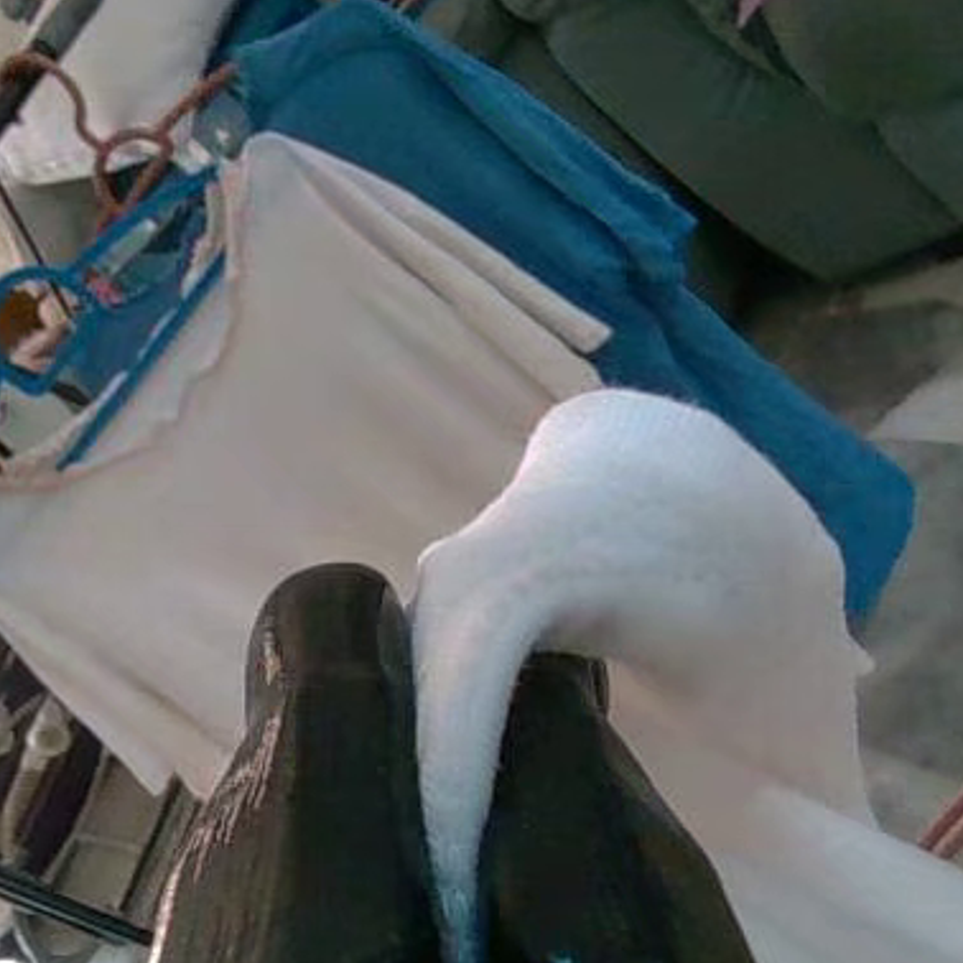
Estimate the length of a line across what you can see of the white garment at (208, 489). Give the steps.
Real size ≈ 43.3 cm
Edges: (36, 671), (457, 228)
Size in pixels = sqrt((457 - 36)^2 + (671 - 228)^2) = 611 px
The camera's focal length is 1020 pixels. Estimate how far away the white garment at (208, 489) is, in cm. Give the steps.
Depth = focal length * real size / size in pixels = 1020 * 43.3 / 611 = 72.3 cm
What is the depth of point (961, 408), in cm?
96.4
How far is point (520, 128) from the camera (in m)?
0.649
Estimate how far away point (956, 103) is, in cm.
89.0
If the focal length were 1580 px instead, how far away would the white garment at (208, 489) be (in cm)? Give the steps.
Depth = focal length * real size / size in pixels = 1580 * 43.3 / 611 = 112.0 cm
